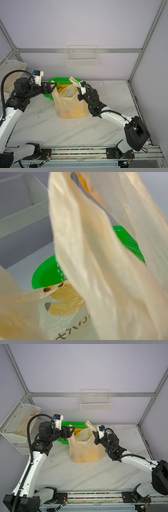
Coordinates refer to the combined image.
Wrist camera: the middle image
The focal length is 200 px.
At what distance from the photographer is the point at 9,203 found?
61.4 centimetres

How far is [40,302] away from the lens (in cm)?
25.1

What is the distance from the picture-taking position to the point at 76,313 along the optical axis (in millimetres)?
243

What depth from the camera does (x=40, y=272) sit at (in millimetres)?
471

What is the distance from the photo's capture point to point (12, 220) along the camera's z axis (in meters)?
0.51

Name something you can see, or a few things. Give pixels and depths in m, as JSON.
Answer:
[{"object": "dark lettering", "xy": [62, 336], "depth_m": 0.245}]
